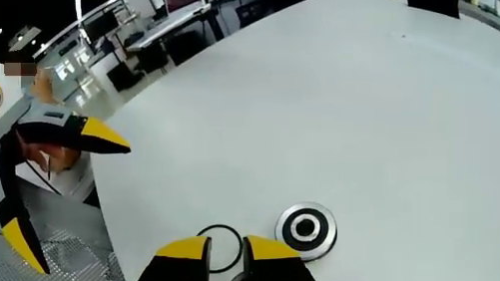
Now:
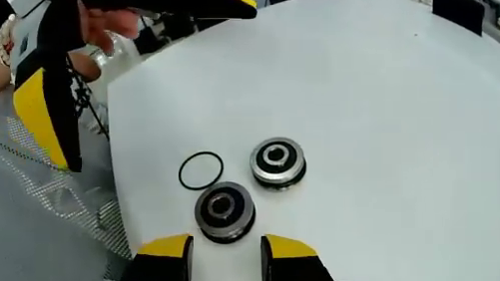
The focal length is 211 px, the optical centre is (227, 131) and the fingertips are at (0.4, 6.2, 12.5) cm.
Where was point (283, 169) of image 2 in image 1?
[317, 244]
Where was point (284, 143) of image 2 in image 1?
[312, 211]
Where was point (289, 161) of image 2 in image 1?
[322, 234]
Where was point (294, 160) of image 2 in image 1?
[327, 231]
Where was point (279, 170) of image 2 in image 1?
[313, 245]
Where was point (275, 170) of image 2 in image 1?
[308, 246]
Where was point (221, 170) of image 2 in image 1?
[241, 247]
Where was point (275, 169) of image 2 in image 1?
[308, 245]
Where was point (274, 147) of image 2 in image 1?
[302, 218]
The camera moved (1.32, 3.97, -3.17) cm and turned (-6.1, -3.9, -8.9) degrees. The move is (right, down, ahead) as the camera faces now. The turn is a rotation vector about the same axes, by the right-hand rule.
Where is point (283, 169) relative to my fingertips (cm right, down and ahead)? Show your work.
Same point in image 1: (317, 244)
Lens distortion: too large to triangulate
Depth by eye ≈ 14.6 cm
Right of the camera ≈ 4.0 cm
Down from the camera ≈ 2.8 cm
Offset = (right, down, depth) - fingertips = (4.0, 2.8, 14.6) - (0.4, 6.2, 12.5) = (3.6, -3.4, 2.1) cm
Would closing now pinch that exact spot? no
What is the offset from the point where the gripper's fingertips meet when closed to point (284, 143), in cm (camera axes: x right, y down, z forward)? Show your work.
Same point in image 1: (312, 211)
Lens distortion: too large to triangulate
Depth by eye ≈ 16.3 cm
Right of the camera = (x - centre x) × depth / focal length = (284 - 227) × 16.3 / 211 = 4.4 cm
Down from the camera = (y - centre y) × depth / focal length = (143 - 131) × 16.3 / 211 = 0.9 cm
Offset = (right, down, depth) - fingertips = (4.4, 0.9, 16.3) - (0.4, 6.2, 12.5) = (4.0, -5.3, 3.8) cm
Would closing now pinch that exact spot? no
